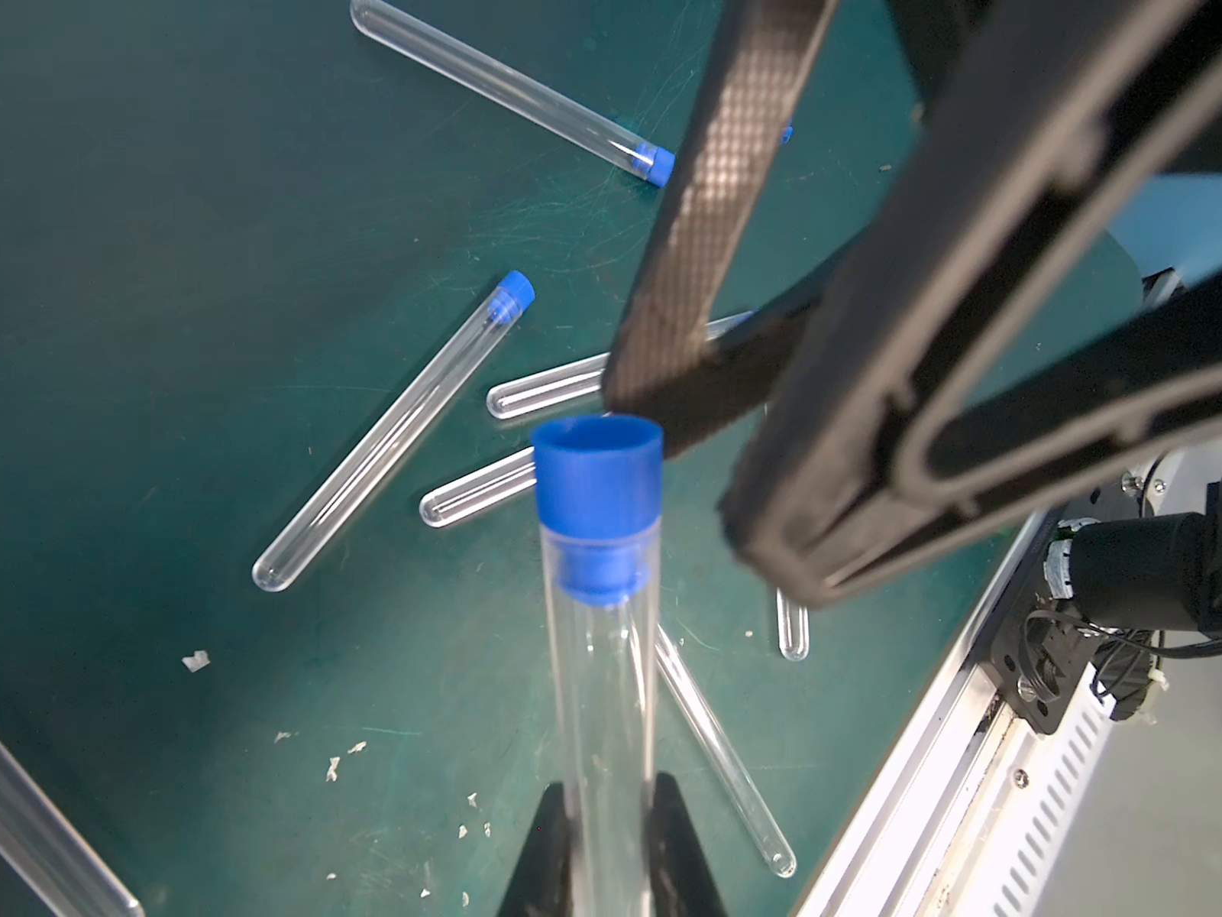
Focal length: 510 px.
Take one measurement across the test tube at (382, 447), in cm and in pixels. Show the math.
True size ~ 15.6 cm
Endpoints: (260, 588), (528, 281)
Size in the image = sqrt((528 - 260)**2 + (588 - 281)**2) = 408 px
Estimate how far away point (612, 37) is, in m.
0.274
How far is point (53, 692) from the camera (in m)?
0.166
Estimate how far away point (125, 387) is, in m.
0.183
